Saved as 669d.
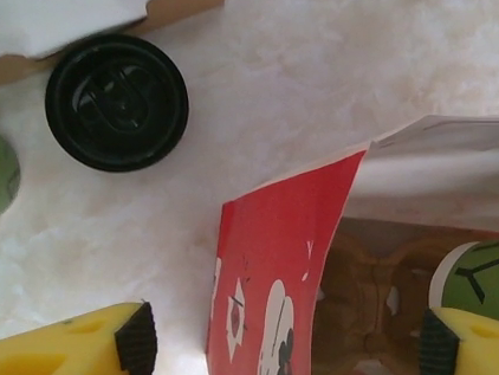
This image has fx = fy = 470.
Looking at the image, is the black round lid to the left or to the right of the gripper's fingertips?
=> left
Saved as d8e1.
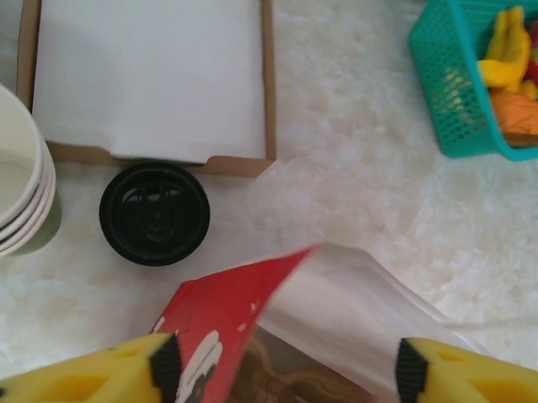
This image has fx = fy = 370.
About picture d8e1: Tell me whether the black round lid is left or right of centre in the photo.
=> left
